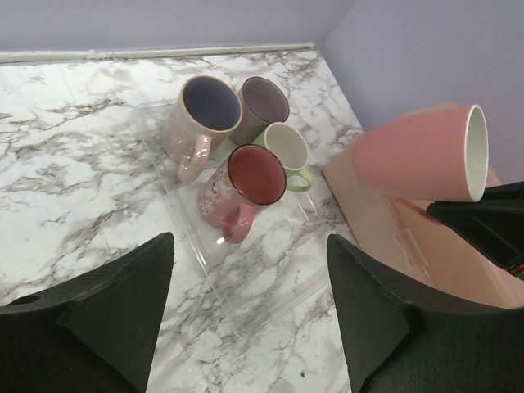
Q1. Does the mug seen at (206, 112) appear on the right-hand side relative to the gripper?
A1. nope

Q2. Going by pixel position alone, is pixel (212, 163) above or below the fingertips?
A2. above

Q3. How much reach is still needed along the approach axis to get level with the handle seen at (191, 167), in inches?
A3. 8.6 inches

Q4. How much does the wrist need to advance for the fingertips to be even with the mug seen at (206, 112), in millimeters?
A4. 298 millimeters

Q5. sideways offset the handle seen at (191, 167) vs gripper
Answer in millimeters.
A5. left 87 millimeters

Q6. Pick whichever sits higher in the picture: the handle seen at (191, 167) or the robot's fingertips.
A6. the handle seen at (191, 167)

